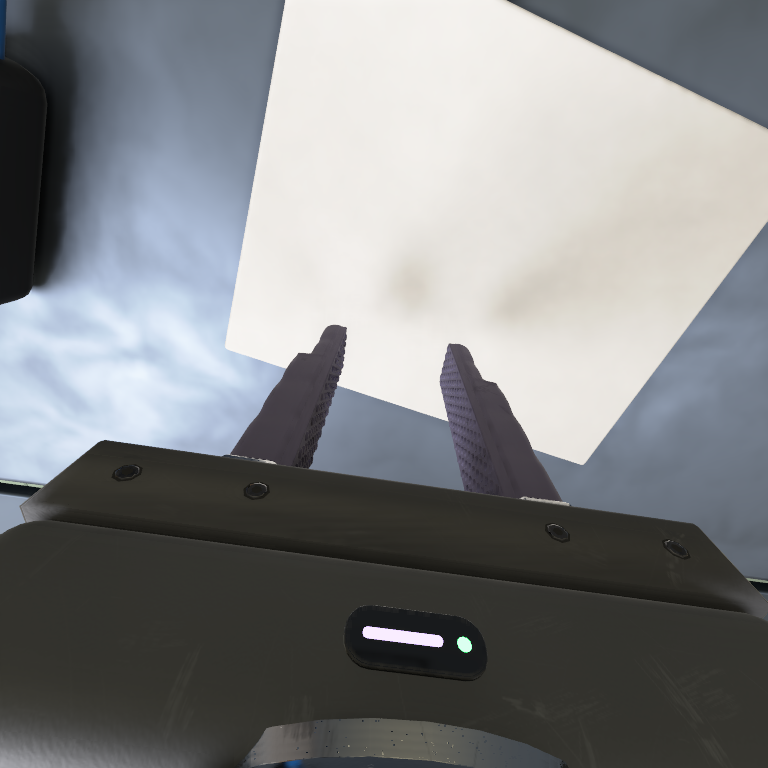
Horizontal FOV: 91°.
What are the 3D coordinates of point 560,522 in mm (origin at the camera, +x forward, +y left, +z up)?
(76, -36, -28)

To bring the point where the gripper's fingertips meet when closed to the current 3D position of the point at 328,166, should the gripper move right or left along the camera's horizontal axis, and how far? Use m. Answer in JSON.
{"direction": "left", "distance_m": 0.036}

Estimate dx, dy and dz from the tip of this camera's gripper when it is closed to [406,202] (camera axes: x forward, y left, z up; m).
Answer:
(0.004, -0.007, 0.086)

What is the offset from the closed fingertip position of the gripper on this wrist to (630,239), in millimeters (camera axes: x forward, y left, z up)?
(9, -136, 67)

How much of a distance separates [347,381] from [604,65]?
217 millimetres

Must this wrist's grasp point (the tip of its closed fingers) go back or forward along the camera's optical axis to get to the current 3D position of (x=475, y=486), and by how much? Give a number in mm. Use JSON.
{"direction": "back", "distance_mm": 88}

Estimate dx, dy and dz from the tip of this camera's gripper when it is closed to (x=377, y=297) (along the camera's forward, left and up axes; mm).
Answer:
(28, 10, 38)

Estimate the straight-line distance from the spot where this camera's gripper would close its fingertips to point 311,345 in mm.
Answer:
70

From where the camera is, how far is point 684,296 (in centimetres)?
23.0

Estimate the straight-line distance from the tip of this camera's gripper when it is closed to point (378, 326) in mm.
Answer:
43

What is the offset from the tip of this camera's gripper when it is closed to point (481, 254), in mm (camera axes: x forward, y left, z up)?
(15, -52, 61)

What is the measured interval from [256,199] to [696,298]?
0.270 metres

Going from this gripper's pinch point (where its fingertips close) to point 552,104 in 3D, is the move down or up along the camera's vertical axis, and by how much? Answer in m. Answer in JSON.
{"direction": "up", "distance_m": 0.125}

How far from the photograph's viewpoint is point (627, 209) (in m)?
0.210

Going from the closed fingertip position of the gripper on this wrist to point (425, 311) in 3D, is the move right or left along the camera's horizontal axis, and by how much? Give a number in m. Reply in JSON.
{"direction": "right", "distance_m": 0.021}

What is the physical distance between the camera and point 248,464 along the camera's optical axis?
0.077 meters

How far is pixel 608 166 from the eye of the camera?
0.660 feet

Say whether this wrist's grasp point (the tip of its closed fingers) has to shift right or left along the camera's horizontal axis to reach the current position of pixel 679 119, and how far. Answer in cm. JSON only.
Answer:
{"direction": "right", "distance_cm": 14.4}

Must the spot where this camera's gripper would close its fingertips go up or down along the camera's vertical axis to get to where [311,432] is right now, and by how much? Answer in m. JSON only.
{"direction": "down", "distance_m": 0.031}

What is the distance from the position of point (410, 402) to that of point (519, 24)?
209mm
